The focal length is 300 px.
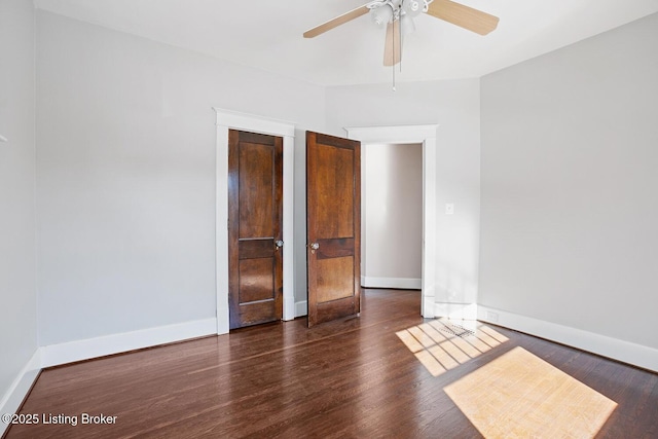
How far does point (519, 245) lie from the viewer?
3.31m

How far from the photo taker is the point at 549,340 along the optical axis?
3.03m

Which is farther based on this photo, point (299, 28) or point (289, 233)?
point (289, 233)

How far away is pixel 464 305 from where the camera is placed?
3666 mm

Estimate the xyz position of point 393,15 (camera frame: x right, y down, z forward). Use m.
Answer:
(0.45, -1.42, 2.12)

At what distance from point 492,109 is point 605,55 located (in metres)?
1.00

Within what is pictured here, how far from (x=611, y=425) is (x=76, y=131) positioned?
4353 mm

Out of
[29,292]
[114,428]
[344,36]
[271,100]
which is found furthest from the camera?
[271,100]

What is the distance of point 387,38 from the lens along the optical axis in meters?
2.43

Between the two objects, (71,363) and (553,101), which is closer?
(71,363)

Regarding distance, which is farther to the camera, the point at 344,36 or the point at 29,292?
the point at 344,36

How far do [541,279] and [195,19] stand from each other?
4.09 metres

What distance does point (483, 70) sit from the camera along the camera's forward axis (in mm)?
3453

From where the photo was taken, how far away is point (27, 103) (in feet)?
7.37

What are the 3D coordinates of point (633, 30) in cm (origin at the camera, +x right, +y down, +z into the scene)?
(256, -159, 255)

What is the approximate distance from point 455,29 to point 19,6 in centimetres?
327

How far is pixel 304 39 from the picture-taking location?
9.34 feet

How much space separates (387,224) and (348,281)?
1.94m

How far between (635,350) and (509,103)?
2585 millimetres

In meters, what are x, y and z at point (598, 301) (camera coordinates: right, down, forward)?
(2.44, 0.74, 2.75)

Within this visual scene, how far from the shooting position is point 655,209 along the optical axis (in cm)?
245

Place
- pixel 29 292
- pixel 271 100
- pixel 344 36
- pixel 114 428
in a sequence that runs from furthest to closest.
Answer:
pixel 271 100 > pixel 344 36 > pixel 29 292 > pixel 114 428

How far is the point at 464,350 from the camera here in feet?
9.21
